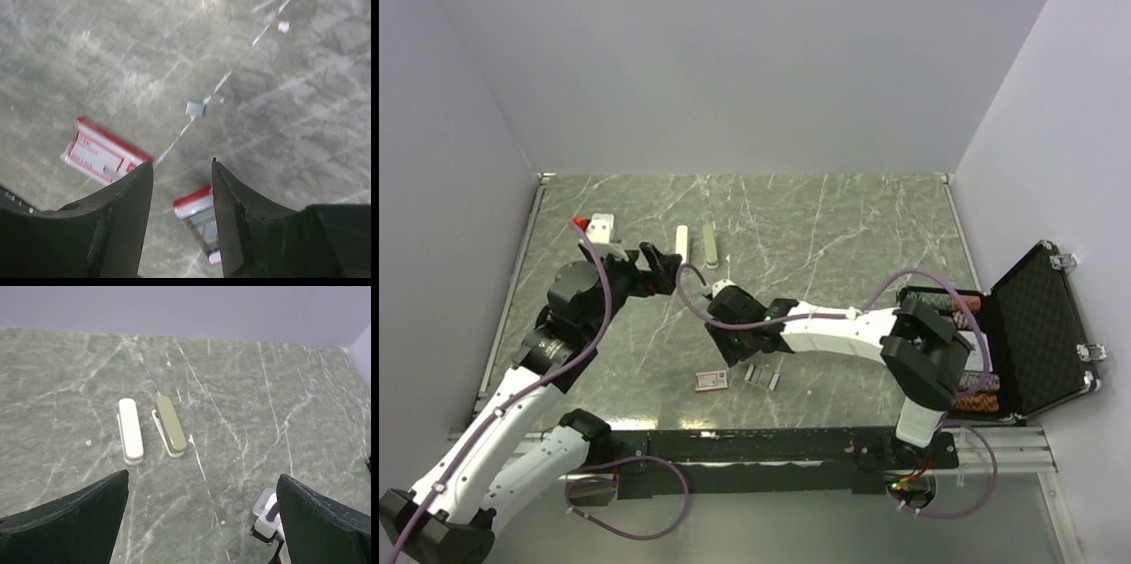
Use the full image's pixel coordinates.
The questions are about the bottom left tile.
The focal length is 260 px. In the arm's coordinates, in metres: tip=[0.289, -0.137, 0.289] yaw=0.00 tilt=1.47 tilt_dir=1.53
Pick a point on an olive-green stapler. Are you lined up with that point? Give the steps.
Olive-green stapler: at (171, 423)
Spot straight below the gripper: (147, 561)
Error right in the picture ≈ 0.005 m
Error up in the picture ≈ 0.211 m
Picture right, in the arm's axes = (cos(yaw), sin(yaw)) = (cos(0.00), sin(0.00)) = (1.000, 0.000)
Picture up, in the arm's axes = (-sin(yaw), cos(yaw)) = (0.000, 1.000)
Move = error right × picture right + error up × picture up = 0.005 × (1.000, 0.000) + 0.211 × (0.000, 1.000) = (0.005, 0.211) m
New position = tip + move = (0.289, -0.137) + (0.005, 0.211) = (0.294, 0.074) m
Distance to move = √(0.005² + 0.211²) = 0.211 m
Lined up (within 0.02 m)? 0.211 ≥ 0.02, so no
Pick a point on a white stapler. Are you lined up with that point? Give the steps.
White stapler: at (130, 430)
Spot straight below the gripper: (147, 561)
Error right in the picture ≈ -0.057 m
Error up in the picture ≈ 0.182 m
Picture right, in the arm's axes = (cos(yaw), sin(yaw)) = (cos(0.00), sin(0.00)) = (1.000, 0.000)
Picture up, in the arm's axes = (-sin(yaw), cos(yaw)) = (0.000, 1.000)
Move = error right × picture right + error up × picture up = -0.057 × (1.000, 0.000) + 0.182 × (0.000, 1.000) = (-0.057, 0.182) m
New position = tip + move = (0.289, -0.137) + (-0.057, 0.182) = (0.232, 0.045) m
Distance to move = √((-0.057)² + 0.182²) = 0.191 m
Lined up (within 0.02 m)? 0.191 ≥ 0.02, so no
